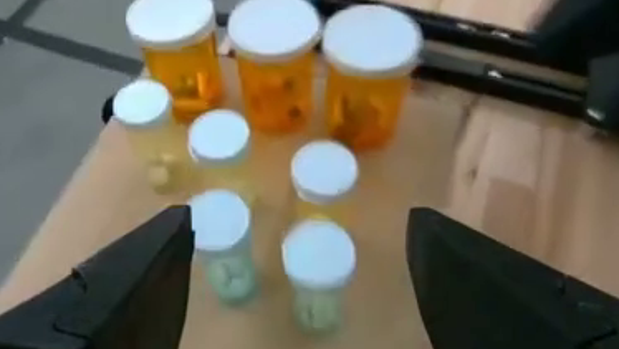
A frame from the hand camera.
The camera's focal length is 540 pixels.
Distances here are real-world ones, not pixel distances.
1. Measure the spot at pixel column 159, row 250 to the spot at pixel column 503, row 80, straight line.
Somewhere around 469 mm.
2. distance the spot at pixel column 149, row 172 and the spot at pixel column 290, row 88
Just about 86 mm.
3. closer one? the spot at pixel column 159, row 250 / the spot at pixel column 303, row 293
The spot at pixel column 159, row 250 is closer to the camera.
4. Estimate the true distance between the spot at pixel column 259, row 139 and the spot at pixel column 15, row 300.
143 mm or so.
